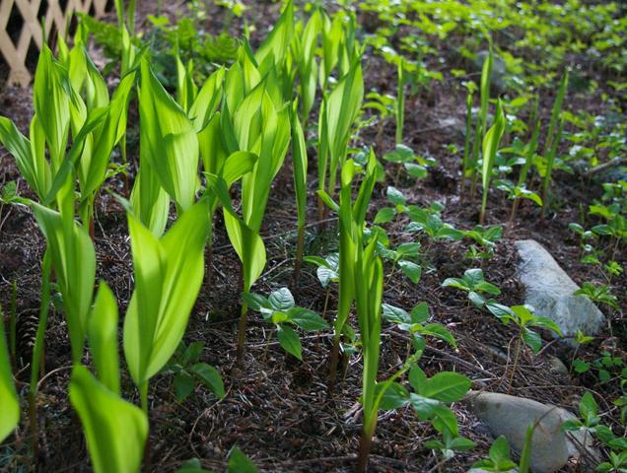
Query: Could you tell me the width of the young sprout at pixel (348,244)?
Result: 2.3 cm.
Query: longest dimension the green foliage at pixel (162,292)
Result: 12.5 cm.
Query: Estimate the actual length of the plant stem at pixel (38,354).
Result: 13.0 cm.
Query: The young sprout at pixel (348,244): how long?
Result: 17.1 cm.
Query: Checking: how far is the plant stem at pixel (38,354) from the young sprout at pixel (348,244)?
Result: 21.2 cm.
